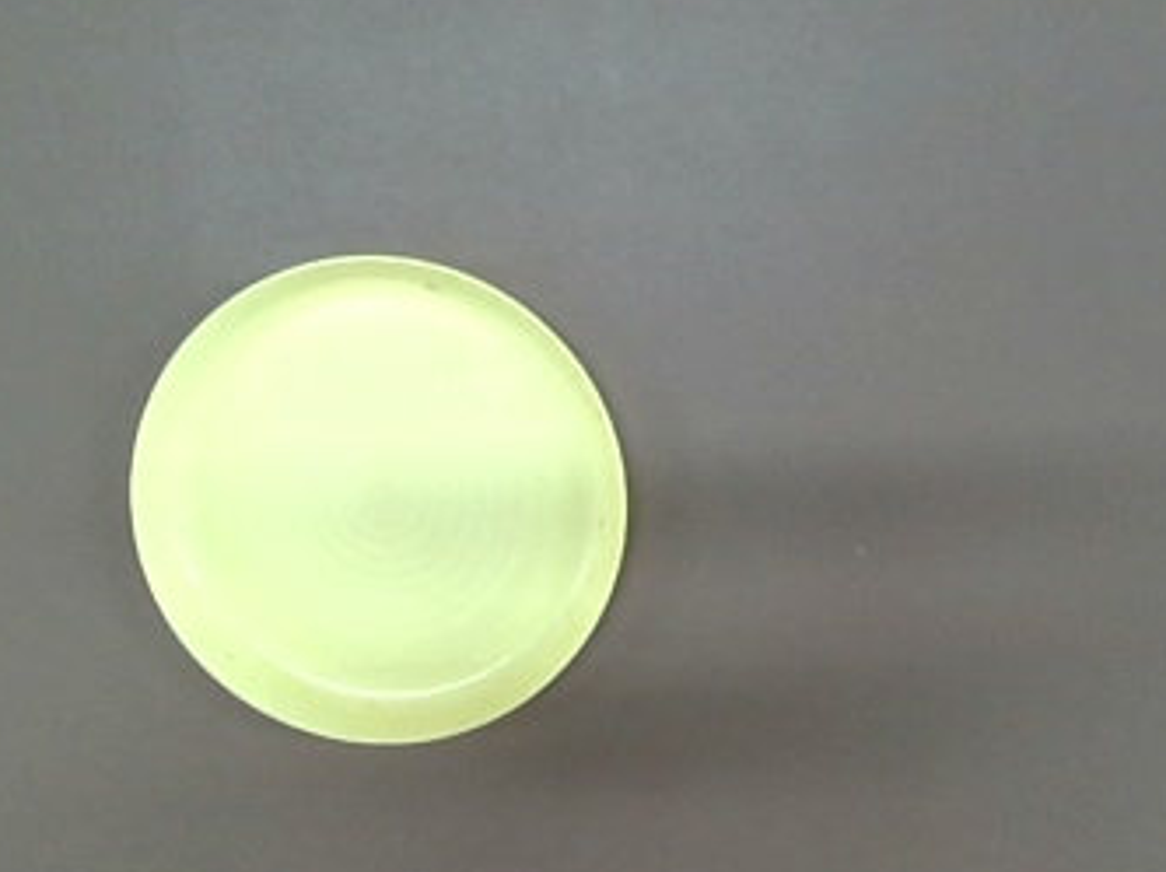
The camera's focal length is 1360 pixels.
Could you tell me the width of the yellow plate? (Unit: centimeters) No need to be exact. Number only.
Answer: 19
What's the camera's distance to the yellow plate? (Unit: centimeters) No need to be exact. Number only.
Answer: 52
